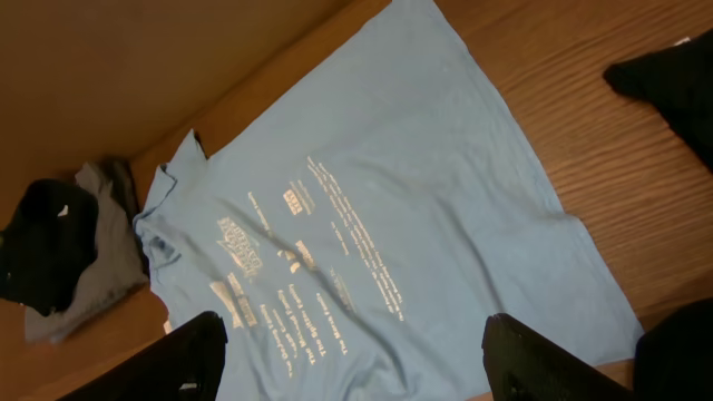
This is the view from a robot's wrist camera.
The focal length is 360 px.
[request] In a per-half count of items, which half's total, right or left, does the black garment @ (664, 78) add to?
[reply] right
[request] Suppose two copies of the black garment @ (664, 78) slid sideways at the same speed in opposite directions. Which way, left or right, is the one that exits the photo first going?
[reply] right
